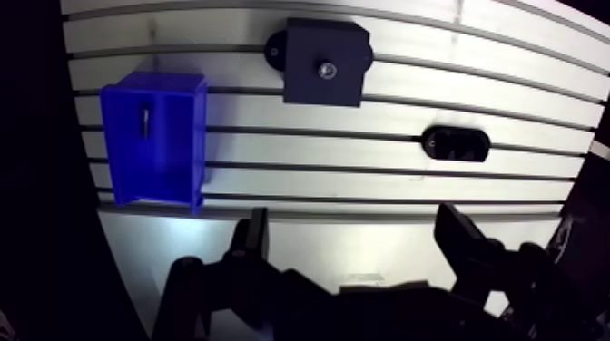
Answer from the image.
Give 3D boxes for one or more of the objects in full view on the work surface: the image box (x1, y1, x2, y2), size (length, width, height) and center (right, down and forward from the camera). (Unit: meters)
- black oval holder: [264, 18, 373, 107], [0.098, 0.077, 0.079], [0.010, -0.113, 0.332] m
- blue plastic bin: [101, 72, 207, 213], [0.164, 0.108, 0.074], [-0.164, -0.029, 0.373] m
- black oval holder: [421, 126, 491, 162], [0.096, 0.038, 0.038], [0.198, -0.034, 0.416] m

